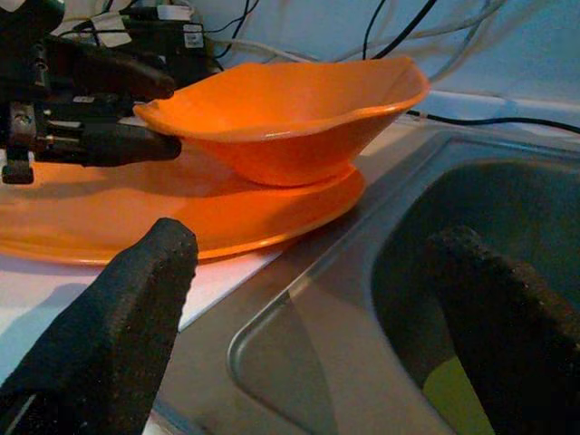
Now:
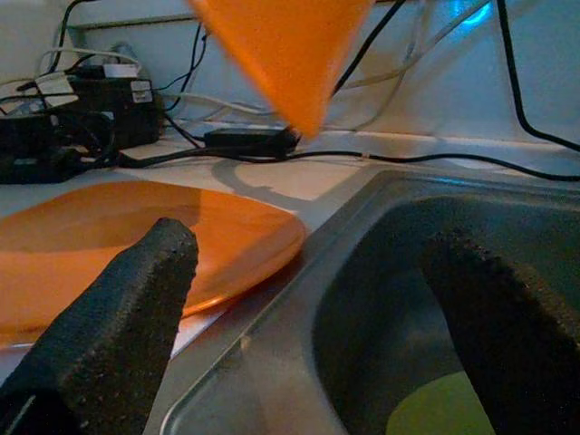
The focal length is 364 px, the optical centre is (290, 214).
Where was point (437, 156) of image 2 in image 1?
[504, 119]
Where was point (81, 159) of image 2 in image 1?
[134, 101]
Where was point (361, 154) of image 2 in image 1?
[418, 113]
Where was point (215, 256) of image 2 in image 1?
[271, 200]
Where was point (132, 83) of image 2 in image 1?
[185, 26]
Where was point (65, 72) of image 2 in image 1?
[120, 12]
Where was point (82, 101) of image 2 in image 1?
[134, 43]
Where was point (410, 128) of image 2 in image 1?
[475, 87]
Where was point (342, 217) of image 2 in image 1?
[398, 174]
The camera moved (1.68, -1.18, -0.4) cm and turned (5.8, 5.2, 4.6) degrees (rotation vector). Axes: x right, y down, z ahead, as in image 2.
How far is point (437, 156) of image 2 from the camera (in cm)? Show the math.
In image 1: (504, 119)
Lens distortion: small
Corrected for the turn = (504, 119) rotated by (-5.8, -5.2, -4.6) degrees = (451, 147)
Disparity in x = 451 − 437 = 14 px
Pixels from centre = 451 − 290 = 161 px
Depth = (focal length × move right − pixels from centre × move ahead) / disparity = (364 × 1.68 − 161 × (-0.4)) / 14 = (611.52 − (-64.4)) / 14 = 675.92 / 14 = 48.3 cm
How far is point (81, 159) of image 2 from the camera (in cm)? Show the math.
In image 1: (134, 101)
Lens distortion: small
Corrected for the turn = (134, 101) rotated by (-5.8, -5.2, -4.6) degrees = (90, 150)
Disparity in x = 90 − 81 = 9 px, too small to triangulate
Depth by eye ≈ 49.6 cm
